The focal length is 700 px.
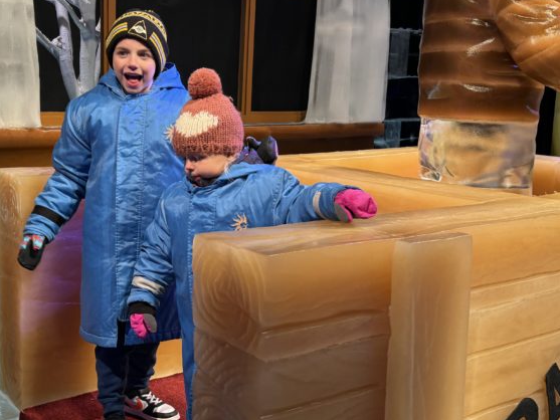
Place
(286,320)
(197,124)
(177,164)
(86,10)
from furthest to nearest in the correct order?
(86,10) > (177,164) > (197,124) > (286,320)

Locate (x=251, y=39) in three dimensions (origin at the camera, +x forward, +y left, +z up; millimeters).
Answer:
(4349, 179, 1061)

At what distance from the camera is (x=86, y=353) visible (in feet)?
7.09

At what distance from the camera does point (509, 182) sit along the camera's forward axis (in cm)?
202

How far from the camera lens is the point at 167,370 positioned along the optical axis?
7.62 feet

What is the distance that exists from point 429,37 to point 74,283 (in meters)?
1.29

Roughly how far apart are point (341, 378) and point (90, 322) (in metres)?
0.78

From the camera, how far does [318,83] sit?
452 cm

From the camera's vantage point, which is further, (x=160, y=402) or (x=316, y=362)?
(x=160, y=402)

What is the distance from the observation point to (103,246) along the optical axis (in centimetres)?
176

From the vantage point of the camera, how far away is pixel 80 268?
2084 mm

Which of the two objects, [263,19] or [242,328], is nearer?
[242,328]

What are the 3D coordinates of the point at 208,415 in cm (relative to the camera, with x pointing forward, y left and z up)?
(129, 13, -38)

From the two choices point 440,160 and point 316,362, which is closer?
point 316,362

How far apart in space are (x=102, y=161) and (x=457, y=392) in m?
0.99

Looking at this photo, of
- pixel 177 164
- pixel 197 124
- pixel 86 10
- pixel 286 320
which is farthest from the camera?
pixel 86 10

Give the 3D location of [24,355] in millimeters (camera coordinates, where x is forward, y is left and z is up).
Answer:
(2039, 768, -439)

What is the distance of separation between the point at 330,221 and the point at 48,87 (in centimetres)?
307

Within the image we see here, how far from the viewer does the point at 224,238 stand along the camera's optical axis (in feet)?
4.12

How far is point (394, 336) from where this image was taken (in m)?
1.31

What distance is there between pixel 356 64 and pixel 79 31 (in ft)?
5.84

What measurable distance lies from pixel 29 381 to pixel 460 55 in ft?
5.12

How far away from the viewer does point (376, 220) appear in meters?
1.47
